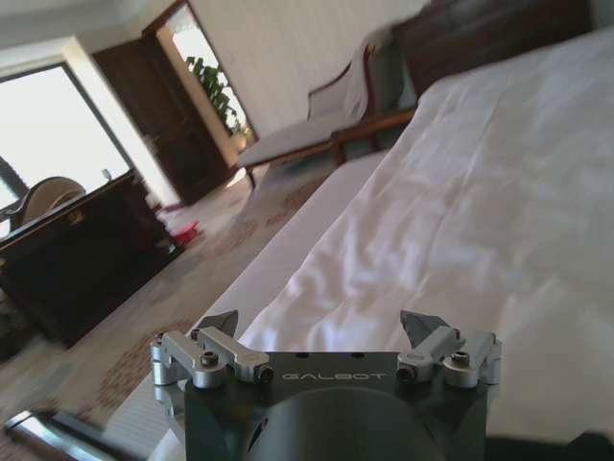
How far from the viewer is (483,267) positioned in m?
0.481

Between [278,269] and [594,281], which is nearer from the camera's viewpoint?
[594,281]

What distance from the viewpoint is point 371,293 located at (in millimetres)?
551

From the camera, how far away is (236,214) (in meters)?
3.555

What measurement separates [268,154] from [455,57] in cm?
187.7

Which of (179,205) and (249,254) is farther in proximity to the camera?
(179,205)

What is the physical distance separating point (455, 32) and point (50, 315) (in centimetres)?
348.5

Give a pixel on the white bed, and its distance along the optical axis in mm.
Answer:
(499, 191), 616 mm

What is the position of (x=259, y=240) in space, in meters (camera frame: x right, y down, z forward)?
(-0.311, 0.050, 2.727)

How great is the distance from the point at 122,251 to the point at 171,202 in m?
1.881

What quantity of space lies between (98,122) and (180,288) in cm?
312.7

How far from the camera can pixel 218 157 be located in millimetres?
5231

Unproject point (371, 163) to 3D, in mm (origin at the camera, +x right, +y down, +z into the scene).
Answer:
(302, -305, 1639)

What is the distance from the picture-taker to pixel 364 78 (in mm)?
2868

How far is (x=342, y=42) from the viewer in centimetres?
353.1

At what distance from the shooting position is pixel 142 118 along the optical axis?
450.4 cm

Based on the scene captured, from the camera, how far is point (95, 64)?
415.3 cm

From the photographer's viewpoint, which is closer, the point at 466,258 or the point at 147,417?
the point at 466,258
